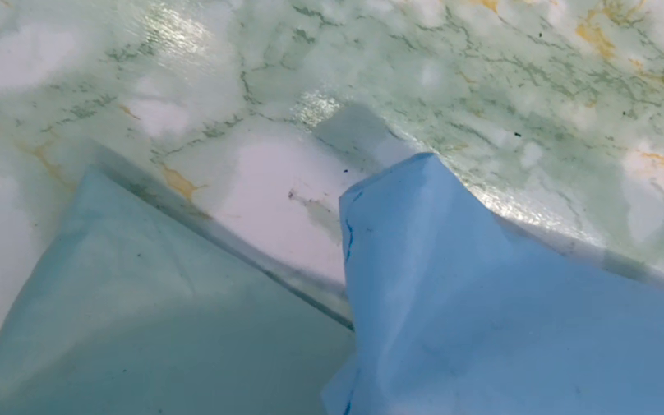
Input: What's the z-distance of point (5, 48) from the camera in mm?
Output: 159 millimeters
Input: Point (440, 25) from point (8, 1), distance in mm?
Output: 129 millimeters
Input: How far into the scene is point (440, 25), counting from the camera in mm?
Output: 175 millimeters
